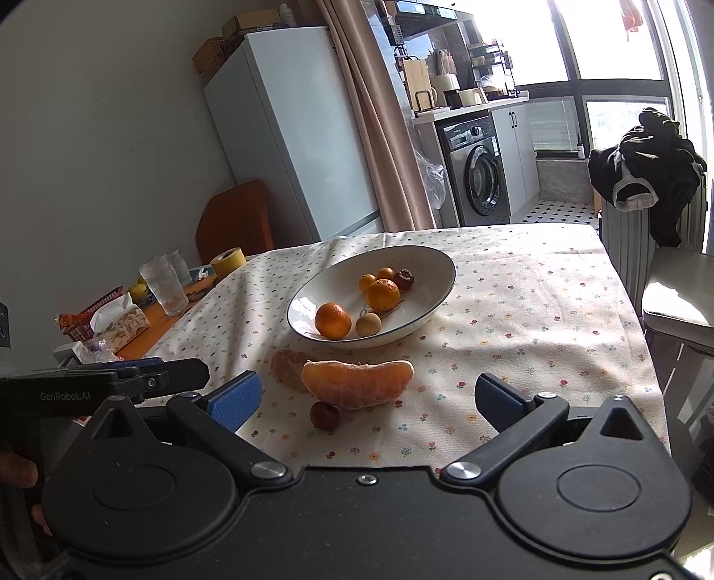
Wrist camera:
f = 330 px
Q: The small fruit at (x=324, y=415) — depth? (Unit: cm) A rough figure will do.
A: 27 centimetres from the camera.
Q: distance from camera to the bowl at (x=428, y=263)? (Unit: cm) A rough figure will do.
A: About 42 centimetres from the camera.
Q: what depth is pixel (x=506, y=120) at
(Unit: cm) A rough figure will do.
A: Maybe 198 centimetres.
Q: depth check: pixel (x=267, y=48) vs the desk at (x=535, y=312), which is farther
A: Farther: pixel (x=267, y=48)
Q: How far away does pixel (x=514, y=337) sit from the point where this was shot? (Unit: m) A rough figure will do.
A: Its depth is about 0.30 metres.
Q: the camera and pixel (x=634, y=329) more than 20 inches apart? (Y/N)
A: N.
